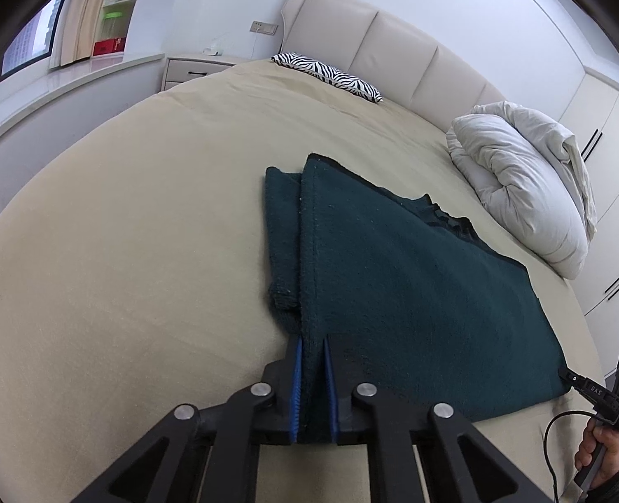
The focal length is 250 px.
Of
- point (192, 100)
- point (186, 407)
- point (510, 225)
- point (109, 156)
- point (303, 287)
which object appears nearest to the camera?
point (186, 407)

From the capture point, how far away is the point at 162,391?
92 mm

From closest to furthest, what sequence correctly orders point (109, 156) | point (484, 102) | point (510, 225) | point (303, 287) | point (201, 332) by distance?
point (201, 332), point (303, 287), point (109, 156), point (510, 225), point (484, 102)

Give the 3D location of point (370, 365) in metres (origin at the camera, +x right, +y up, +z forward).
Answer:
(0.033, -0.061, 0.125)

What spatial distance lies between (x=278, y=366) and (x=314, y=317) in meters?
0.043

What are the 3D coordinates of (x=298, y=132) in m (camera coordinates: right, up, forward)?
(-0.017, 0.182, 0.356)

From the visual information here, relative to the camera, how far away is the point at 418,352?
14.3 centimetres

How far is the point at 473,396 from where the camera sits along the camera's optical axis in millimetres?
135

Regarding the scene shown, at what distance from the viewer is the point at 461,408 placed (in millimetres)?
127

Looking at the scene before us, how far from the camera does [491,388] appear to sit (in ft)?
0.480

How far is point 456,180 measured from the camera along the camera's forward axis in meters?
0.628

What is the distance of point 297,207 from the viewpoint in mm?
201

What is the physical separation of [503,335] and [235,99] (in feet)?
1.751

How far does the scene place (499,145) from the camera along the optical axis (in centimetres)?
54.4

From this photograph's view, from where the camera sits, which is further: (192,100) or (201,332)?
(192,100)

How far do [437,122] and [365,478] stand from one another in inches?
73.81

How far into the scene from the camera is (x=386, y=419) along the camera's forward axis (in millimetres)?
58

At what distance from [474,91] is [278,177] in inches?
73.00

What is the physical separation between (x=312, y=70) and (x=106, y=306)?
1.329 m

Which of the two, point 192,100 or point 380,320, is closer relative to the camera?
point 380,320

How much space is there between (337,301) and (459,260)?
0.179m

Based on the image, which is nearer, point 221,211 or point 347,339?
point 347,339

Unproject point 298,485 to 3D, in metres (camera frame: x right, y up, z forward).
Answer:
(-0.006, -0.111, 0.082)
